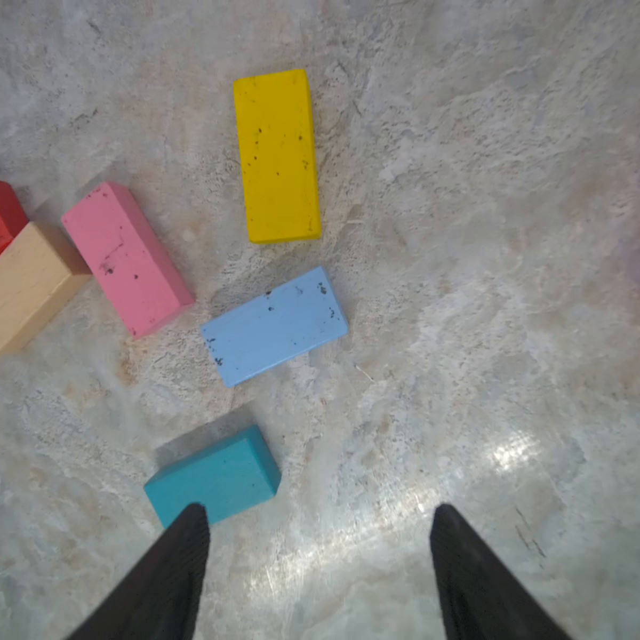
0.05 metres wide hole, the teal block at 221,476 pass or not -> Yes
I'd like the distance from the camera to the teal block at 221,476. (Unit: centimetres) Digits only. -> 16.7
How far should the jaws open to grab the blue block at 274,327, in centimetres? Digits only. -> 2.9
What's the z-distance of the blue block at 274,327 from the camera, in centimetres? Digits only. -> 15.6
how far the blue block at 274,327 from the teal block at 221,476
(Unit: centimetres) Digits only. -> 7.1
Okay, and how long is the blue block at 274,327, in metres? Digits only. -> 0.061
